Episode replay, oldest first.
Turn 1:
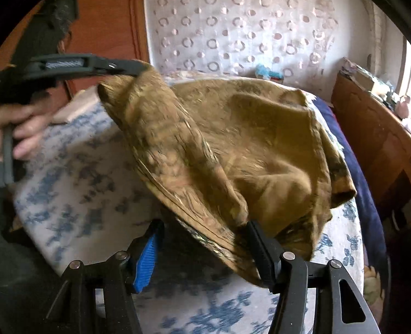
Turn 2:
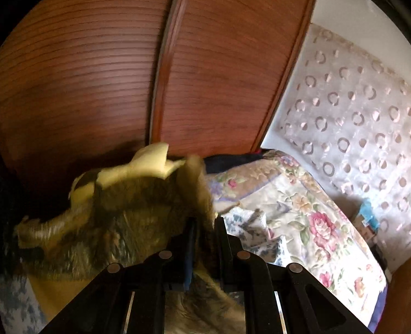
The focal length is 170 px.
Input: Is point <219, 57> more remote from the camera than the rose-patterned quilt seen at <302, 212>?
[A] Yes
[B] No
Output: [B] No
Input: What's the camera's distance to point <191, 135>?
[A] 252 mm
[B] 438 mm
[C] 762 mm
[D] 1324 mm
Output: [C] 762 mm
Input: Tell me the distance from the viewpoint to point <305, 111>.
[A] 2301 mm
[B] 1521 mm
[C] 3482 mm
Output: [B] 1521 mm
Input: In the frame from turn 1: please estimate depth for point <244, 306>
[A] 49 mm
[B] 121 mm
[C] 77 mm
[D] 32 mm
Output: [B] 121 mm
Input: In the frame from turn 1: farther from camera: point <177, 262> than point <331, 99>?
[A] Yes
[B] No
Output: [B] No
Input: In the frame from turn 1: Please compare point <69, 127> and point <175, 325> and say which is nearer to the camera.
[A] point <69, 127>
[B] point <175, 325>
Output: [B] point <175, 325>
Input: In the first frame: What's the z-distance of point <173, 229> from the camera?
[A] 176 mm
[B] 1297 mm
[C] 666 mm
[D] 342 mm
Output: [A] 176 mm
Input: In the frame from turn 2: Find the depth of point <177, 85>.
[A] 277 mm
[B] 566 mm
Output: [B] 566 mm
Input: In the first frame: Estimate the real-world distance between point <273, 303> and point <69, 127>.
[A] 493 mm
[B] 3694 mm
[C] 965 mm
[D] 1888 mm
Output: [A] 493 mm
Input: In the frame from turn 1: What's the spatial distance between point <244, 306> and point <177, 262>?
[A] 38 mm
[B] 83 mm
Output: [B] 83 mm
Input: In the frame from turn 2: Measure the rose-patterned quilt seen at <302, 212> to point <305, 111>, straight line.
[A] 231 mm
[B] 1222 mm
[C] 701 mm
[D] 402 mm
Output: [B] 1222 mm
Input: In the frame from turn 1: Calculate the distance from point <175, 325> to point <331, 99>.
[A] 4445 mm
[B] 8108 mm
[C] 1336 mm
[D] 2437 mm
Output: [D] 2437 mm
